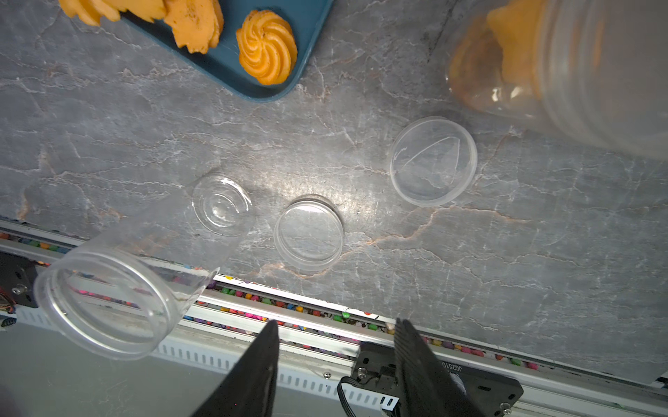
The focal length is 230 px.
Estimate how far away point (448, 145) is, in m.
0.18
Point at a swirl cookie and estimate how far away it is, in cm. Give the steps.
Pixel: (267, 50)
Edge pixels: (239, 50), (295, 43)
Size in the image = sqrt((295 - 239)**2 + (50 - 43)**2) = 56 px
True size ~ 3.8 cm
Distance = focal length * true size / size in the image = 230 * 3.8 / 56 = 15.6 cm
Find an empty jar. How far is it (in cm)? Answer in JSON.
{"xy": [127, 282], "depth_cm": 11.7}
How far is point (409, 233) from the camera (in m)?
0.22
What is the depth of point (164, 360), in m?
0.33
